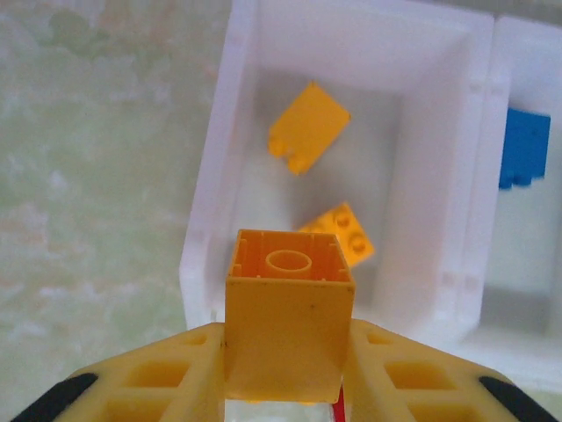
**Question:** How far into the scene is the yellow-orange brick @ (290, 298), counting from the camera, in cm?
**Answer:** ~8.2 cm

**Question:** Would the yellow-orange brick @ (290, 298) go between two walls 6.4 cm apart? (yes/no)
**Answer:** yes

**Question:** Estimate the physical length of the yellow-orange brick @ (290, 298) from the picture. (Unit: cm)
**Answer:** ~4.6 cm

